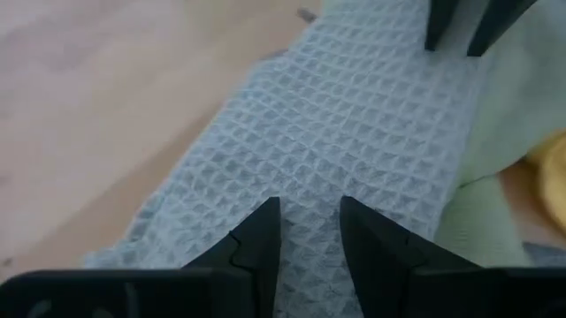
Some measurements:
- the spot at pixel (202, 49) z-depth: 20.1 centimetres
- the grey towel at (355, 115) depth estimate: 12.6 centimetres
- the spot at pixel (187, 98) z distance from camera: 18.0 centimetres
- farther from lens, the spot at pixel (46, 244) or the spot at pixel (266, 276): the spot at pixel (46, 244)
- sensor-to-spot at pixel (45, 176) distance: 15.8 centimetres
- the grey towel at (355, 115)–the spot at pixel (46, 244) distance: 16.1 centimetres
- the spot at pixel (141, 156) camera range: 16.1 centimetres
